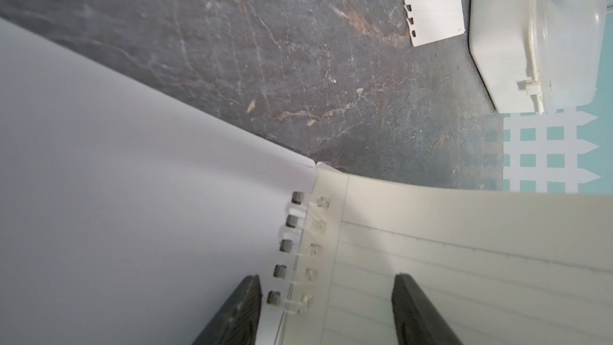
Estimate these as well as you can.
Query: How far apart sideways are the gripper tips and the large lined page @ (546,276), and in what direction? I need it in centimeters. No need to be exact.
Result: right: 7 centimeters
